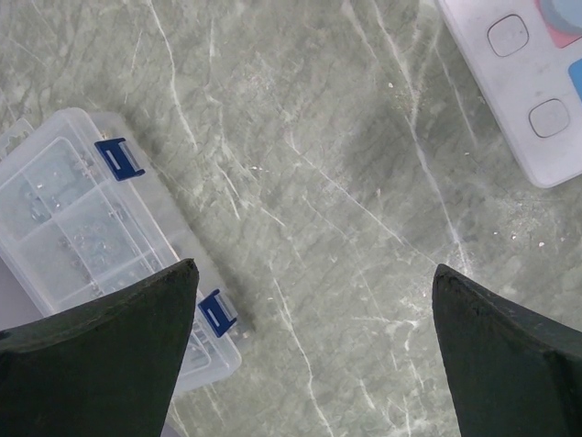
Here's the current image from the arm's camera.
the white power strip at 516,59 lateral side relative to the gripper = Right
remaining end effector advance to the white power strip at 516,59 = 8.8 cm
